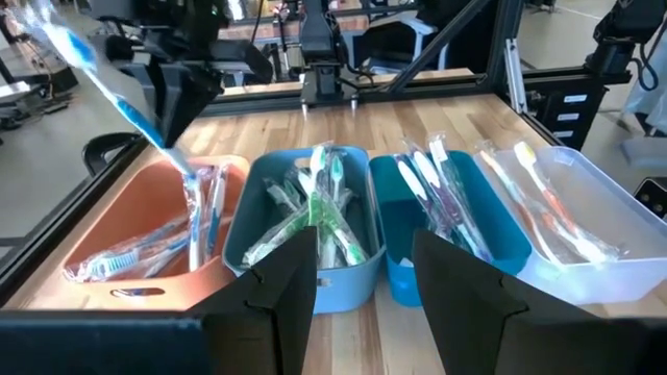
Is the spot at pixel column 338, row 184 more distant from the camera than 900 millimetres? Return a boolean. false
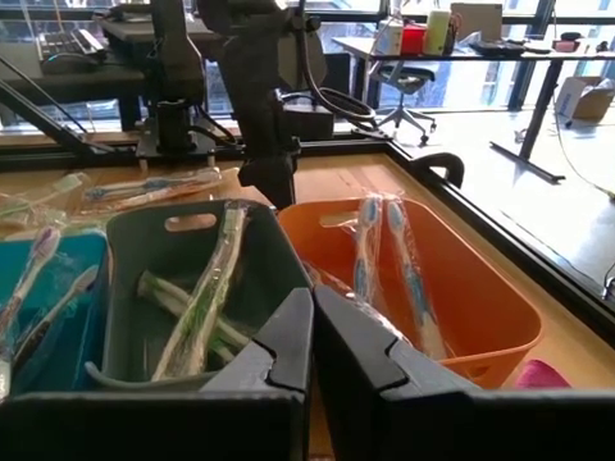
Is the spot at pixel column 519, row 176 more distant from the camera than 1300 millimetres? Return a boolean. true
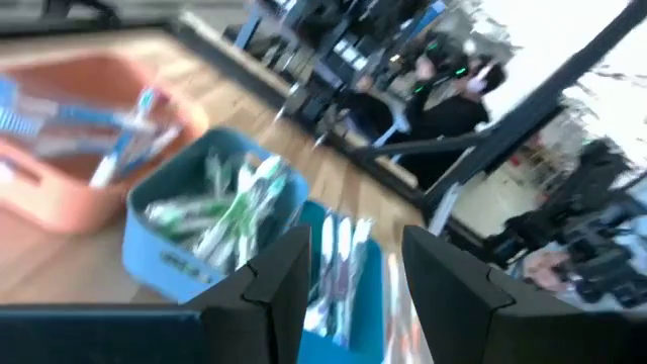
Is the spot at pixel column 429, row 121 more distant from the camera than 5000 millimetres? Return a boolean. false
